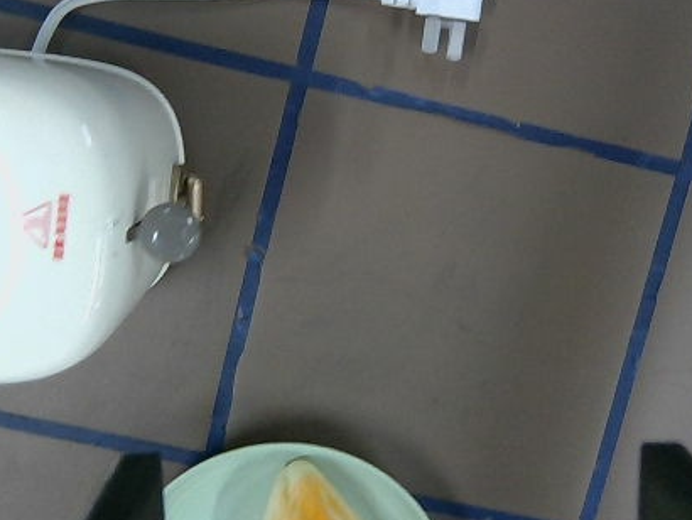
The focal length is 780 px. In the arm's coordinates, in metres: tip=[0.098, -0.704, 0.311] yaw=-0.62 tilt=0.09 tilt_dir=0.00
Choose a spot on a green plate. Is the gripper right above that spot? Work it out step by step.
Green plate: at (216, 505)
Where the gripper would land: (325, 255)
Error right in the image: about -0.067 m
Error up in the image: about -0.146 m
Image right, in the arm's axes = (cos(yaw), sin(yaw)) = (cos(-0.62), sin(-0.62)) = (0.814, -0.581)
Image up, in the arm's axes = (-sin(yaw), cos(yaw)) = (0.581, 0.814)
Move = error right * image right + error up * image up = -0.067 * (0.814, -0.581) + (-0.146) * (0.581, 0.814) = (-0.139, -0.080) m
Target = tip + move = (0.098, -0.704) + (-0.139, -0.080) = (-0.041, -0.784) m
Distance to move = sqrt((-0.139)^2 + (-0.080)^2) = 0.160 m
Lined up (within 0.02 m)? 0.160 >= 0.02, so no
